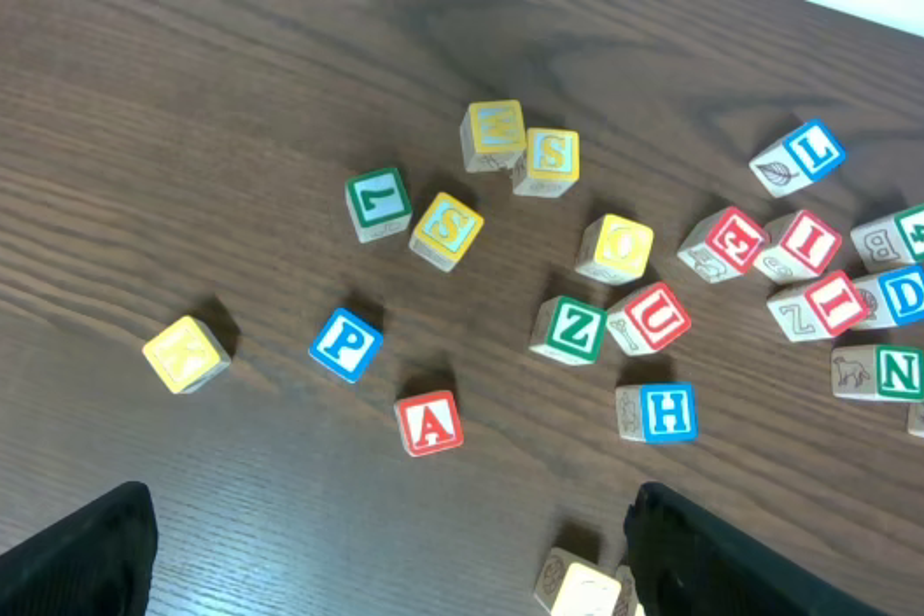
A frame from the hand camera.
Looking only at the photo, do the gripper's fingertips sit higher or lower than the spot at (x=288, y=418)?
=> lower
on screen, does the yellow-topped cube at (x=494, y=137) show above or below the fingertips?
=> above
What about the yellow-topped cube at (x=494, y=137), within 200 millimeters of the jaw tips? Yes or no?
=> no
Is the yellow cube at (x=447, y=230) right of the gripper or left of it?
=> right
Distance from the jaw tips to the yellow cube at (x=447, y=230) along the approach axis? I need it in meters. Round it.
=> 0.23 meters
